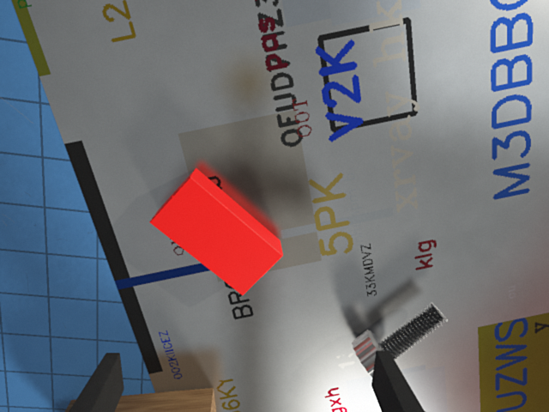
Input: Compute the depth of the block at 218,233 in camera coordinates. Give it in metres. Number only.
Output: 0.228
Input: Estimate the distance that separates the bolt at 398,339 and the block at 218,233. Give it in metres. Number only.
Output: 0.146
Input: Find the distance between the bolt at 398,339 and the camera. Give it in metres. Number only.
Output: 0.263
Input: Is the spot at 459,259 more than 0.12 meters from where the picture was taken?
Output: Yes
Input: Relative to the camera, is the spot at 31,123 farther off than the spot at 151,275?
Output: No
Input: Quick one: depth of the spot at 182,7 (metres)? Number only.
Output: 0.213
